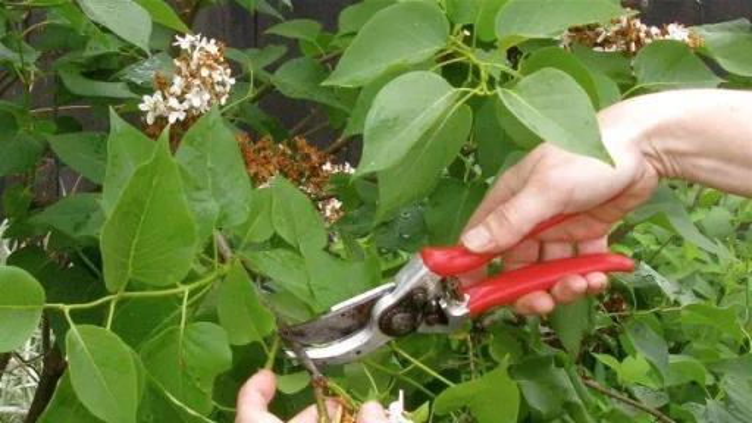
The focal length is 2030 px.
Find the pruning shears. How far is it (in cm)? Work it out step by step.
Pixel: (434, 298)
Opposite edges: (284, 337), (627, 257)
Size in the image = sqrt((627 - 284)^2 + (337 - 257)^2) = 352 px
Actual size ≈ 21.6 cm
Depth = focal length * actual size / size in the image = 2030 * 21.6 / 352 = 124.6 cm
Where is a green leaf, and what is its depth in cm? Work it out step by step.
Pixel: (149, 228)
Opposite edges: (138, 281), (166, 143)
Size in the image = sqrt((166 - 138)^2 + (281 - 143)^2) = 141 px
Actual size ≈ 7.3 cm
Depth = focal length * actual size / size in the image = 2030 * 7.3 / 141 = 105.1 cm
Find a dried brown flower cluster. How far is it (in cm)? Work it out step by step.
Pixel: (627, 35)
Opposite edges: (561, 37), (696, 34)
Size in the image = sqrt((696 - 561)^2 + (37 - 34)^2) = 135 px
Actual size ≈ 9.4 cm
Depth = focal length * actual size / size in the image = 2030 * 9.4 / 135 = 141.3 cm
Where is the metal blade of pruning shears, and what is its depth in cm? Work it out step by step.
Pixel: (338, 319)
Opposite edges: (293, 341), (394, 285)
Size in the image = sqrt((394 - 293)^2 + (341 - 285)^2) = 115 px
Actual size ≈ 7.0 cm
Depth = focal length * actual size / size in the image = 2030 * 7.0 / 115 = 123.6 cm
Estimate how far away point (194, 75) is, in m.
1.36
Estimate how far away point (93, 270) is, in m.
1.45
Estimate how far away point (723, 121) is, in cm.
133.0
